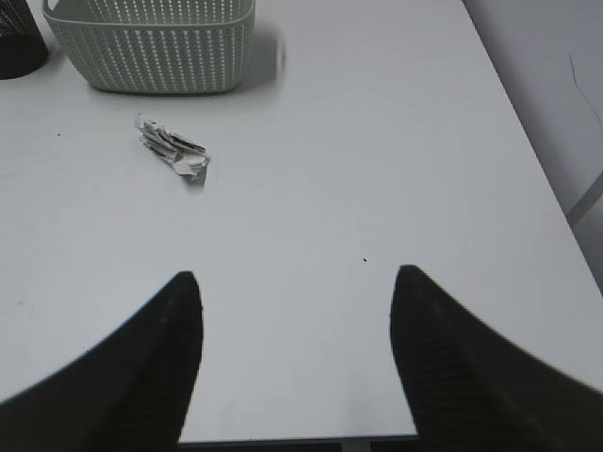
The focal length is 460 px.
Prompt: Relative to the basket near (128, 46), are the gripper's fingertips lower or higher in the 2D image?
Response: Lower

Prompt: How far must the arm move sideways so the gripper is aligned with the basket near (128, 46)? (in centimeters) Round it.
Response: 16 cm left

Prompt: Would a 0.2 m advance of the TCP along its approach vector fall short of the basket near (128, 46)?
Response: Yes

